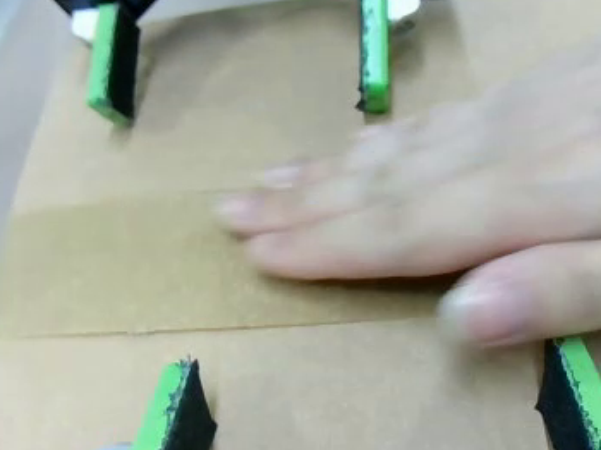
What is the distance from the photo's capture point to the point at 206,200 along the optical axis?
0.666 ft

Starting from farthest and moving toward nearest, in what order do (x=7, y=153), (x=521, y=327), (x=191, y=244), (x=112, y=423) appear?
(x=7, y=153) > (x=191, y=244) > (x=112, y=423) > (x=521, y=327)

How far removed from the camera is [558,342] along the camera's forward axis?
0.450ft

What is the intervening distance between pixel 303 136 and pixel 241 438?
103mm

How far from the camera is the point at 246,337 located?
6.82 inches

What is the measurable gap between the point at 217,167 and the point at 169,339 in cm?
6.3

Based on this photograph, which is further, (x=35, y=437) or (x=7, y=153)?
(x=7, y=153)

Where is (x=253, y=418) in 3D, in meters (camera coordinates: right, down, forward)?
(-0.013, 0.051, 0.160)

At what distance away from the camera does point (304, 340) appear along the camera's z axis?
170 mm

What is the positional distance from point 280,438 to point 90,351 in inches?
2.53

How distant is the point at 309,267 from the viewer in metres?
0.170

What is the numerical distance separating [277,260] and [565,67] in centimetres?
9.5

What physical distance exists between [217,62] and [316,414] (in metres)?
0.147

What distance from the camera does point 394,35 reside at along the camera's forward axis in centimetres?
22.7

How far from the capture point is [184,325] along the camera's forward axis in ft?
0.585

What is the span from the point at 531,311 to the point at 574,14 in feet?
0.505

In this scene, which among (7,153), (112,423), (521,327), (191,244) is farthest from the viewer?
(7,153)

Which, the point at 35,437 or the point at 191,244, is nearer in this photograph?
the point at 35,437

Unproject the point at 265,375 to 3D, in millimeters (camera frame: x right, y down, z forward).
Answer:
(-10, 40, 166)

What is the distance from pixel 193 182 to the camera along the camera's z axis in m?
0.208

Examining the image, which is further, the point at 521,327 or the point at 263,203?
the point at 263,203

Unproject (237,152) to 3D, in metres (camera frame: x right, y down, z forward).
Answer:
(-0.022, -0.025, 0.213)

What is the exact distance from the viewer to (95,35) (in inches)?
8.34
